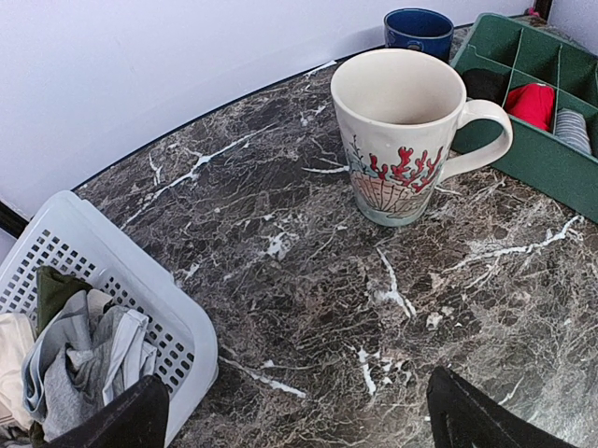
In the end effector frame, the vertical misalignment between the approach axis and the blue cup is 19 centimeters up.
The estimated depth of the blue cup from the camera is 36 centimeters.
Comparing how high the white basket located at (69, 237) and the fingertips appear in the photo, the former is higher.
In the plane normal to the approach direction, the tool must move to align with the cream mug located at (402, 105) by 9 centimeters right and 8 centimeters up.
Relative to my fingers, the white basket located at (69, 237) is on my left.
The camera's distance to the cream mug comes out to 24 centimeters.
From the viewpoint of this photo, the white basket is 29 centimeters away.
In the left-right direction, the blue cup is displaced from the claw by 16 centimeters right.
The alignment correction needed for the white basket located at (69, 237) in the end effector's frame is 24 centimeters left and 4 centimeters down.
